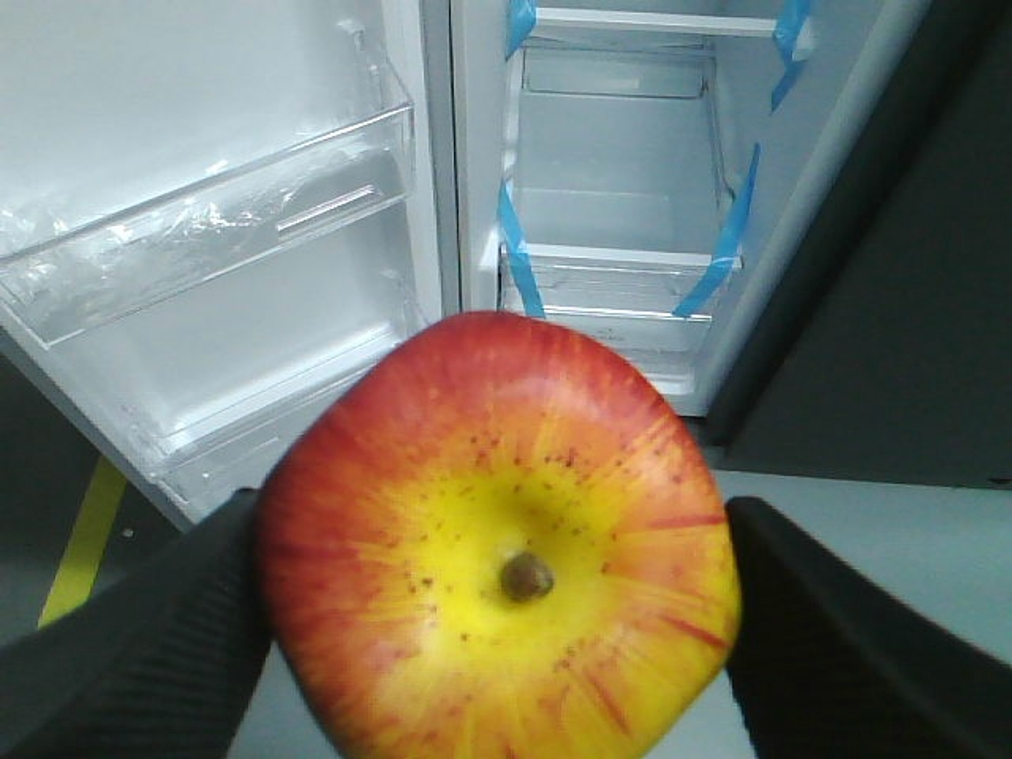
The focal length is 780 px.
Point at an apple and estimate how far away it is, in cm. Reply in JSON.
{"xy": [494, 541], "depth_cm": 10.3}
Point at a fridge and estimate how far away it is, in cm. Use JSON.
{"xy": [255, 190], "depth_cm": 50.2}
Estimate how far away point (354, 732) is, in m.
0.093
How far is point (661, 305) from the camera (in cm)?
102.7
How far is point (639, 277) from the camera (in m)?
0.980
